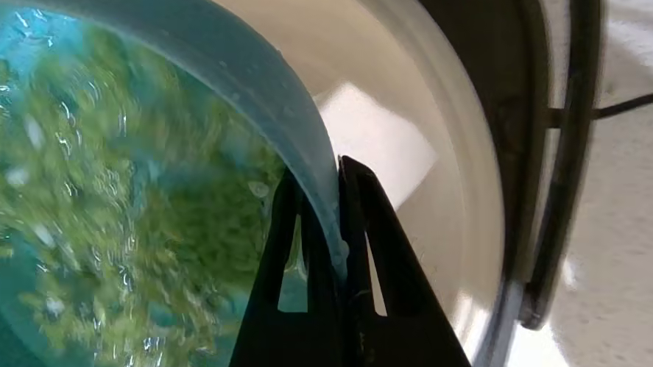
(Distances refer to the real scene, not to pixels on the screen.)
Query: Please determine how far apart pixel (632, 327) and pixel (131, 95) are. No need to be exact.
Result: approximately 33 centimeters
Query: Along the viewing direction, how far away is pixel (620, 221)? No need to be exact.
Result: approximately 31 centimeters
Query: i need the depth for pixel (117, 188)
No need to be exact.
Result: approximately 14 centimeters
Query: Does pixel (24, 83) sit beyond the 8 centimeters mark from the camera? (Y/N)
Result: Y
